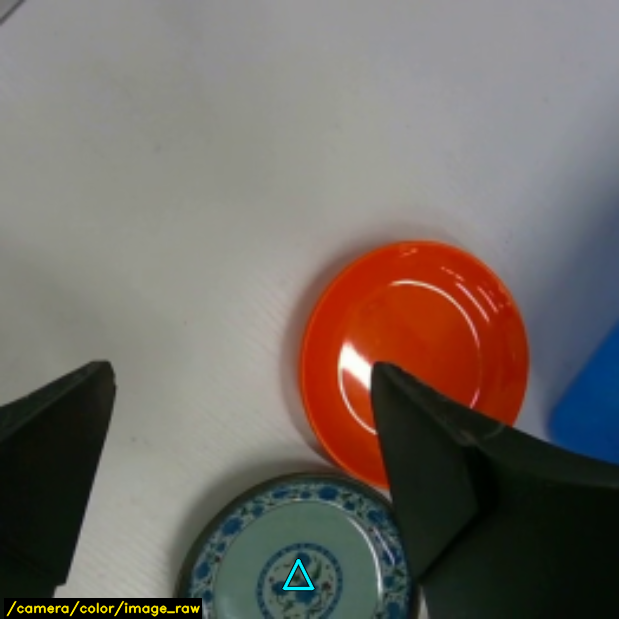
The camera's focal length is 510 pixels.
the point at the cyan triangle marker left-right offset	24 millimetres right
